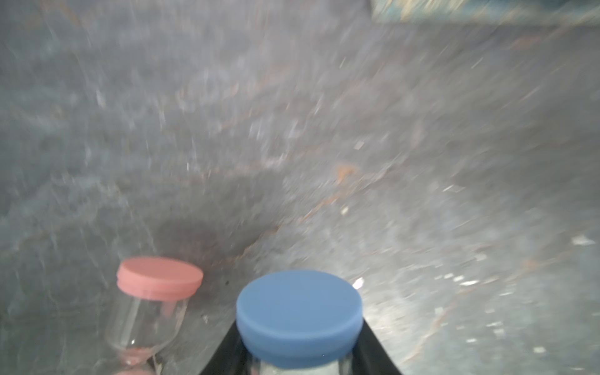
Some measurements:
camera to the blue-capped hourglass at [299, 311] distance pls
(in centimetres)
The blue-capped hourglass at [299, 311] sits about 6.7 centimetres away.
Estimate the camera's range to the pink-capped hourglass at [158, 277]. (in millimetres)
It's roughly 109 millimetres from the lens.
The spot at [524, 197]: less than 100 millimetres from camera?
no
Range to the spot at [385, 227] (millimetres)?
Depth: 171 millimetres.
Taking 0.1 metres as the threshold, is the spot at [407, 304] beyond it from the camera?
yes
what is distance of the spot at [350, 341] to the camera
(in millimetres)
That's 64 millimetres.
